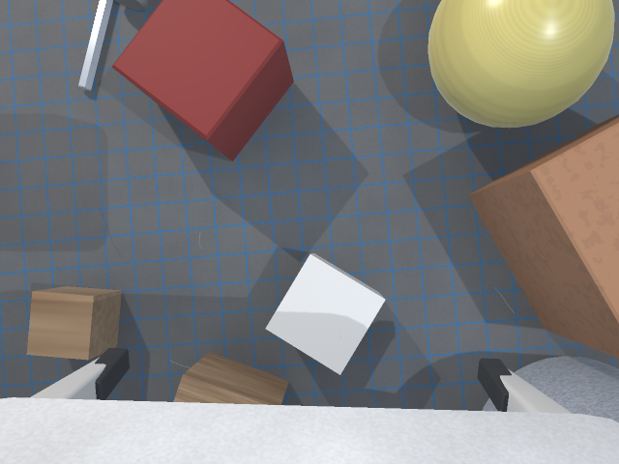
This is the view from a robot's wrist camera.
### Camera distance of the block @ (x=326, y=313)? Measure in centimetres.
about 17.9 cm

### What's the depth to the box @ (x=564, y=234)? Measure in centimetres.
about 14.3 cm

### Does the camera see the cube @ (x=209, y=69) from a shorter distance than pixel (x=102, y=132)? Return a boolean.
true

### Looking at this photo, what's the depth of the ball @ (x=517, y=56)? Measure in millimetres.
about 154 mm

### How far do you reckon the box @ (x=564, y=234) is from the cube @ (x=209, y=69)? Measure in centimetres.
about 12.9 cm

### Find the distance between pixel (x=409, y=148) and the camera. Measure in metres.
about 0.212 m

